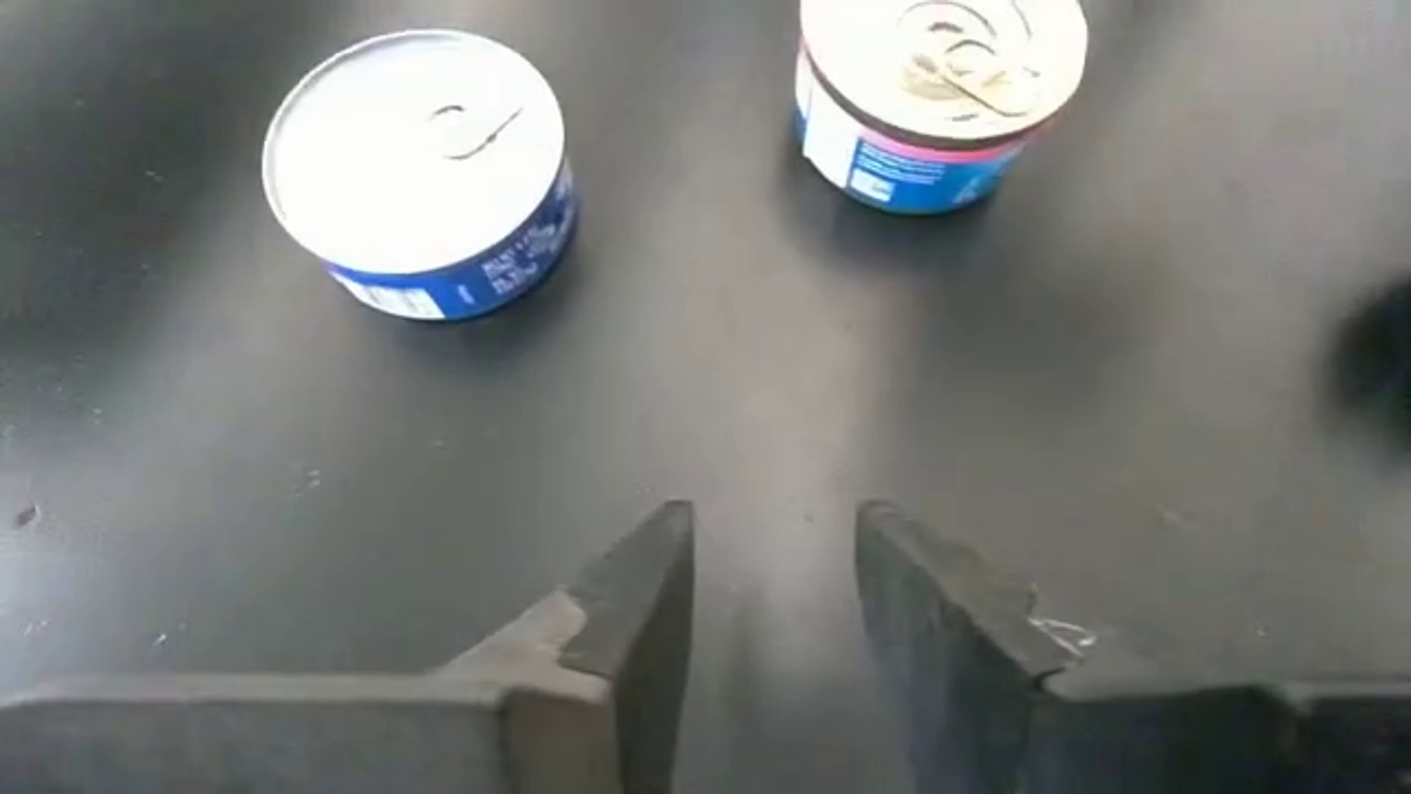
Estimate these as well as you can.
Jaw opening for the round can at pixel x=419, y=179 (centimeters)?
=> I'd say 9.2cm.
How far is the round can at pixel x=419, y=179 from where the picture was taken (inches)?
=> That's 8.2in.
